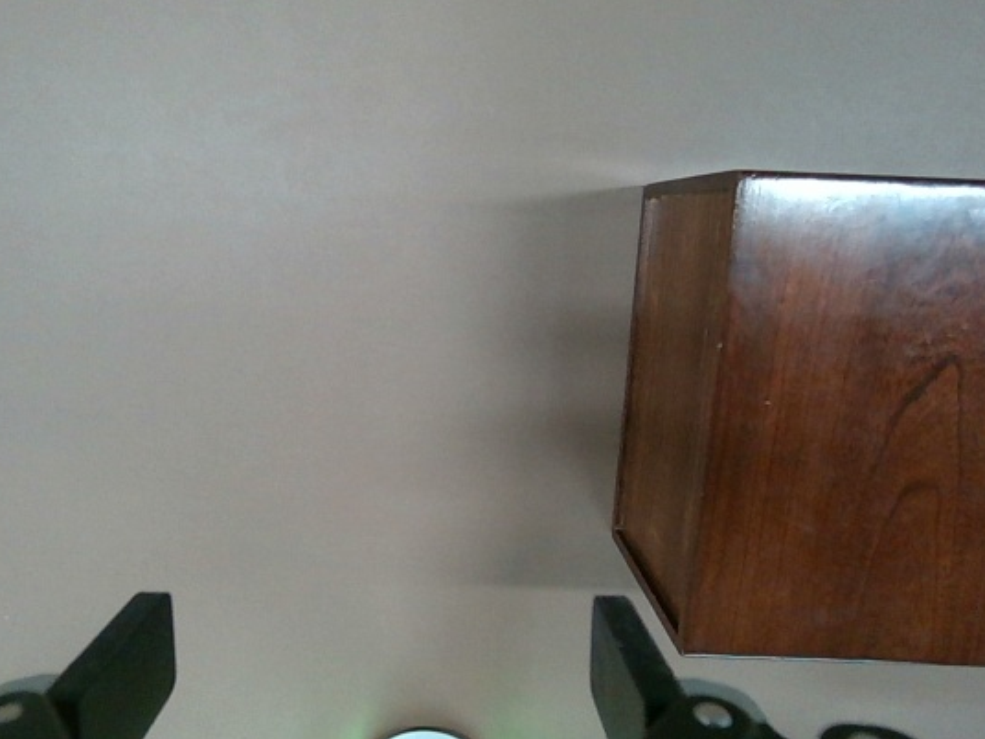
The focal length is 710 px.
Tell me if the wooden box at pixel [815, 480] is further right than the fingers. yep
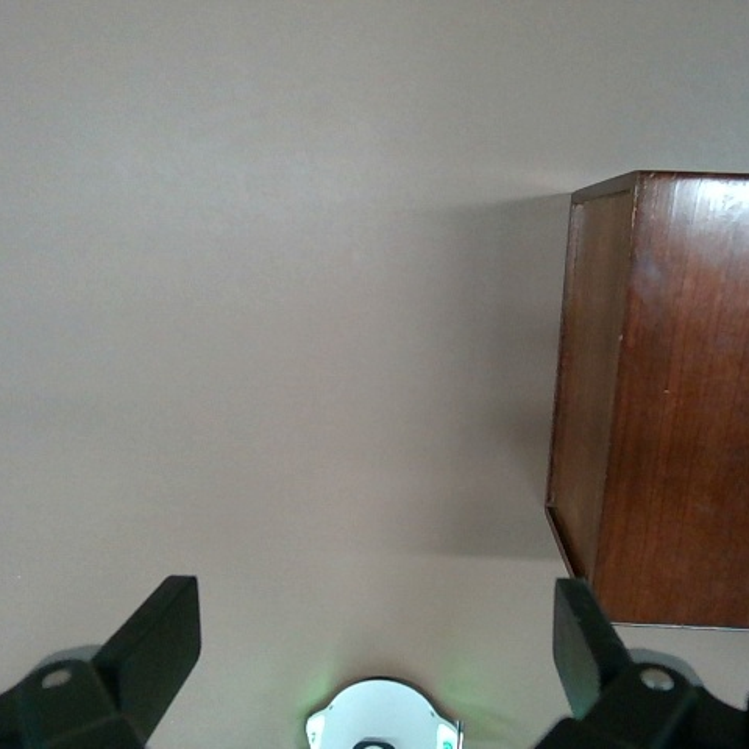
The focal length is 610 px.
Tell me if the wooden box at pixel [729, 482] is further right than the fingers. yep
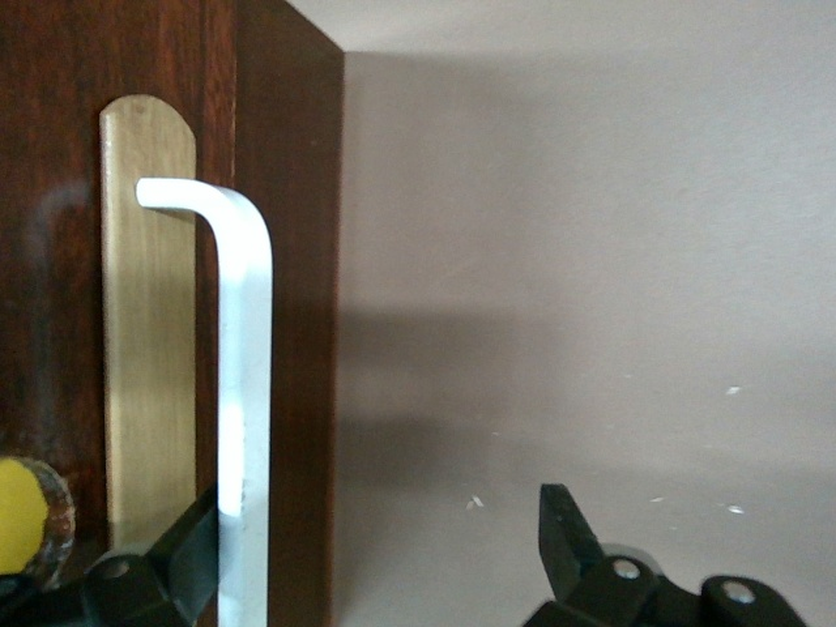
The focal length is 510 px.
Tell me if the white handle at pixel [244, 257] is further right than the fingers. nope
